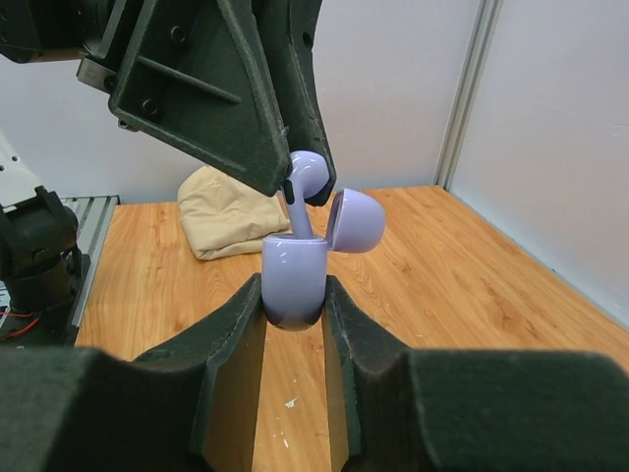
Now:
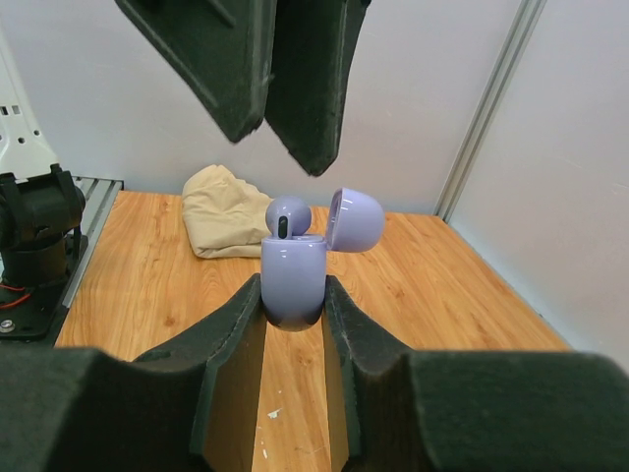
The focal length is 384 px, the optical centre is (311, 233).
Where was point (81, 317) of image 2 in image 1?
[91, 333]
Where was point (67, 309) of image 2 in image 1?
[77, 328]
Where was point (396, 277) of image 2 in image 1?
[401, 252]
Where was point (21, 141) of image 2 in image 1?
[1, 169]
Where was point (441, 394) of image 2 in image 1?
on the gripper
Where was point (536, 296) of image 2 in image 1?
[546, 251]
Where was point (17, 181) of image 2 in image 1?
[5, 210]
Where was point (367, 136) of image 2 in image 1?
[354, 114]
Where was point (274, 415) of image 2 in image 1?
[291, 404]
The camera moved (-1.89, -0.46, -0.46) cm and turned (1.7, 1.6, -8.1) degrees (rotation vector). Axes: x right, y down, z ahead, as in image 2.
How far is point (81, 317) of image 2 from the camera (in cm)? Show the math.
Same point in image 1: (91, 333)
Lens distortion: small
Corrected for the turn = (91, 333) rotated by (-1.7, -1.6, 8.1) degrees = (62, 313)
Parallax in x = 62 - 81 = -19 px
Pixels from centre = 62 - 311 = -249 px
Depth = (focal length × move right - pixels from centre × move ahead) / parallax = (384 × (-1.89) - (-249) × (-0.46)) / (-19) = (-725.76 - 114.54) / (-19) = -840.3 / (-19) = 44.2 cm
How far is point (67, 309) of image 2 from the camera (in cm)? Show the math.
Same point in image 1: (77, 328)
Lens distortion: small
Corrected for the turn = (77, 328) rotated by (-1.7, -1.6, 8.1) degrees = (48, 306)
Parallax in x = 48 - 67 = -19 px
Pixels from centre = 48 - 311 = -263 px
Depth = (focal length × move right - pixels from centre × move ahead) / parallax = (384 × (-1.89) - (-263) × (-0.46)) / (-19) = (-725.76 - 120.98) / (-19) = -846.74 / (-19) = 44.6 cm
